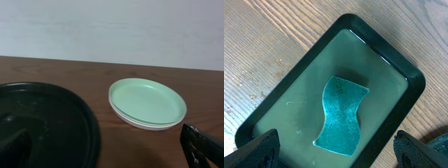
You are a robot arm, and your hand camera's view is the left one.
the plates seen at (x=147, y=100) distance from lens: 40.8cm
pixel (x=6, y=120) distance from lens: 30.1cm
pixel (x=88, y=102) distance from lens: 38.7cm
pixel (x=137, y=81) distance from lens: 45.7cm
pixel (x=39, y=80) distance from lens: 45.2cm
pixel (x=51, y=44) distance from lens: 56.3cm
